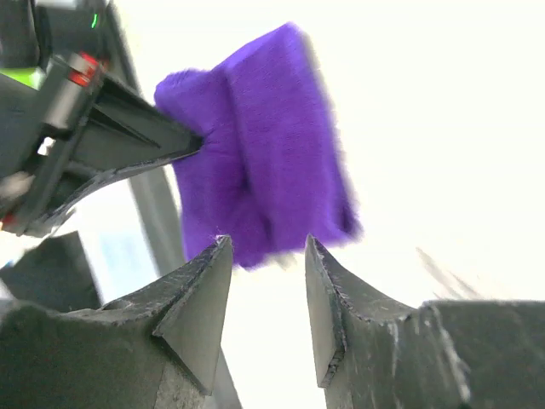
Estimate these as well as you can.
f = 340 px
Query: How much distance separates the camera from the point at column 334, row 364? Roughly is fine. Tell me briefly.
Result: It's roughly 0.07 meters from the lens.
Query: How much distance separates the camera from the point at column 378, row 303? Roughly is fine. Tell me briefly.
Result: Roughly 0.08 meters.
Query: From where this photo was taken, how far away is the point at column 446, row 269? Roughly is fine. Tell me briefly.
Result: Somewhere near 0.17 meters.
Query: how far away is the point at column 378, row 303 from the point at column 332, row 260
Roughly is fine. Tell me briefly.
Result: I'd say 0.04 meters.
Query: Depth to the point at column 332, row 260, please. Roughly is fine. Tell me briefly.
Result: 0.11 meters from the camera.
